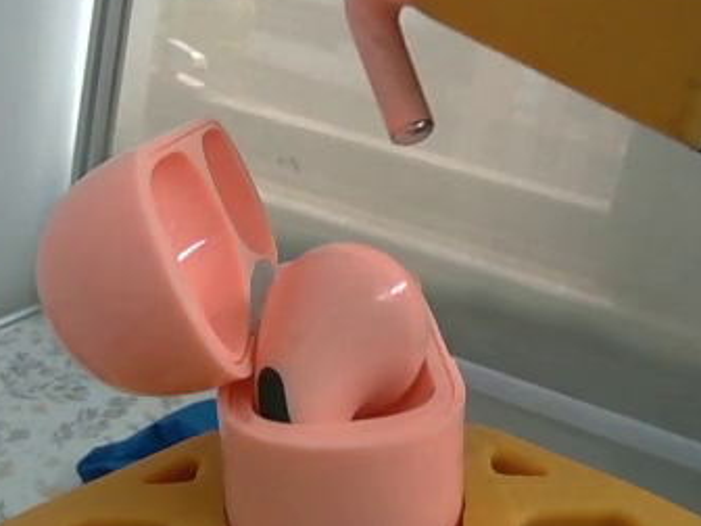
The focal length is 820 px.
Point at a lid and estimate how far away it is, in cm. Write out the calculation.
Position in the image: (159, 247)
Edges: (113, 159), (206, 390)
Size in pixels = √((206 - 113)² + (390 - 159)²) = 249 px
True size ≈ 2.1 cm
Distance = focal length · true size / size in pixels = 820 · 2.1 / 249 = 6.9 cm
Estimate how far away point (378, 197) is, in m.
0.881
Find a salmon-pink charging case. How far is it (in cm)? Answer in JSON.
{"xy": [345, 508], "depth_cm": 6.2}
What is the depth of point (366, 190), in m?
0.885
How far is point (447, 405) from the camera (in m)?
0.066
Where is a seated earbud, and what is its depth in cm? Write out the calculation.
Position in the image: (345, 330)
Edges: (259, 333), (428, 333)
Size in pixels = 428 - 259 = 169 px
True size ≈ 1.4 cm
Distance = focal length · true size / size in pixels = 820 · 1.4 / 169 = 6.8 cm
